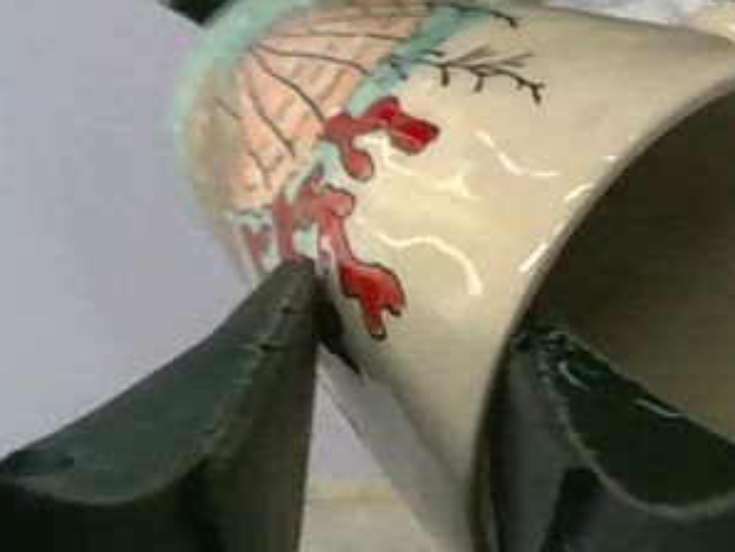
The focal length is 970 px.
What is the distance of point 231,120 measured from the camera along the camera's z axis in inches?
7.13

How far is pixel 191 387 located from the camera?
97 millimetres

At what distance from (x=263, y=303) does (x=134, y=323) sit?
0.553 metres

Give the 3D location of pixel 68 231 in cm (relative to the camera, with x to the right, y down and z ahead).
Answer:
(-19.6, -3.0, 64.5)

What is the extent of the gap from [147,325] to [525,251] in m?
0.576

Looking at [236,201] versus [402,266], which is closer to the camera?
[402,266]

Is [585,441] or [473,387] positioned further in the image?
[473,387]

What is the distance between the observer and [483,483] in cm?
12.3

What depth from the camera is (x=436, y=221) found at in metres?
0.125

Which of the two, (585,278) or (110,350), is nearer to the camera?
(585,278)

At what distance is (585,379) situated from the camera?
99 millimetres

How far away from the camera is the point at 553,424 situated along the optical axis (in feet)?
0.288

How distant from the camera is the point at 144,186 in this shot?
2.173 ft

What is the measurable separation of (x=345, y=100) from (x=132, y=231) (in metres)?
0.531

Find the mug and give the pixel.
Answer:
(607,181)

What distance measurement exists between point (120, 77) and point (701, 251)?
55.0 cm

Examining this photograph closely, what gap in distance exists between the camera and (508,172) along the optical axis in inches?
4.75

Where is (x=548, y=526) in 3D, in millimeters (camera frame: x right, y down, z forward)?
(16, 22, 86)
